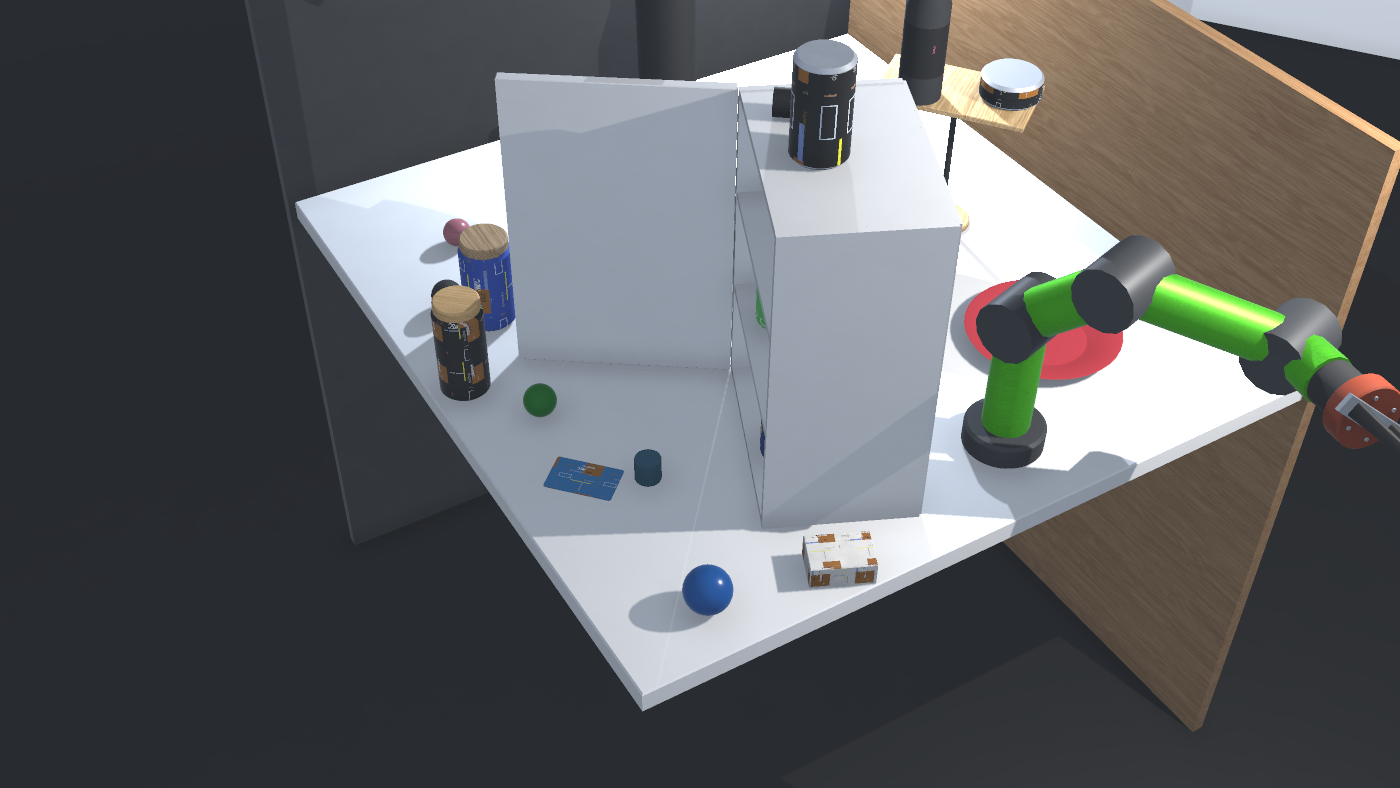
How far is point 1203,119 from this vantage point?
2100 mm

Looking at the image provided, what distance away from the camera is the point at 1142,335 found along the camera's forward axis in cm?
217.2

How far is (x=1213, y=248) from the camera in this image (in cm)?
216.6

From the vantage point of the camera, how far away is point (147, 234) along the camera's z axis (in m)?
3.550

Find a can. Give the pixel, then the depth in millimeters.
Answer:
[822,104], 1651 millimeters

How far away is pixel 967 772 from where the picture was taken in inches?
99.41

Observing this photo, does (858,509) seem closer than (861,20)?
Yes

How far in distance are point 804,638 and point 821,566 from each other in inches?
36.67

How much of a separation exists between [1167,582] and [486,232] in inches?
46.81

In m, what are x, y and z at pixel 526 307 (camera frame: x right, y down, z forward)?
(-0.221, -0.110, 2.063)

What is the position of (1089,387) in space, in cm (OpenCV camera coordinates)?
(50.3, -0.8, 209.3)

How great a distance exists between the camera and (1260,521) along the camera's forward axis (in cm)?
227.1

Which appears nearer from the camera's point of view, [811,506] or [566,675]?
[811,506]

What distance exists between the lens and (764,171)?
1707 mm

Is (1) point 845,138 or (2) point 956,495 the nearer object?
(1) point 845,138

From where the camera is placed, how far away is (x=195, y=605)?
108.82 inches

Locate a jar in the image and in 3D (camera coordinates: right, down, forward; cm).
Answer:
(488, 272), at (-27.3, -15.7, 209.4)

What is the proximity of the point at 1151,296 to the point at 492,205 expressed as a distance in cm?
103.8

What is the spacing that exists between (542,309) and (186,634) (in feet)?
3.477
